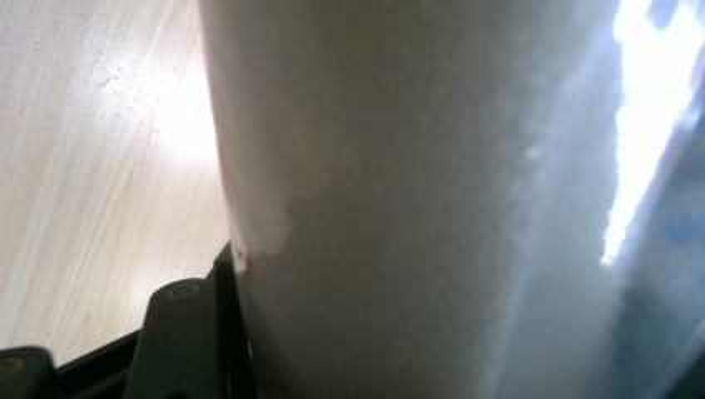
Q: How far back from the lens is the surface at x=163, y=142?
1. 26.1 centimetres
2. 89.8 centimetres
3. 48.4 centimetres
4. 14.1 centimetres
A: 1
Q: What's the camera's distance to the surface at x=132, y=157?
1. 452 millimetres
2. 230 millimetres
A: 2
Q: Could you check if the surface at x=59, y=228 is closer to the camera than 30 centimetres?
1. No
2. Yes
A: 2
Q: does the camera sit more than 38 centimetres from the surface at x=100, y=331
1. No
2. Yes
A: 1
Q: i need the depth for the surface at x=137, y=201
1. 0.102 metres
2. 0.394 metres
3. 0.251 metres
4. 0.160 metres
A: 3
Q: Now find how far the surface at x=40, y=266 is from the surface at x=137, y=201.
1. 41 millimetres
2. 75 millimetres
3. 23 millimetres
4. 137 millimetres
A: 2
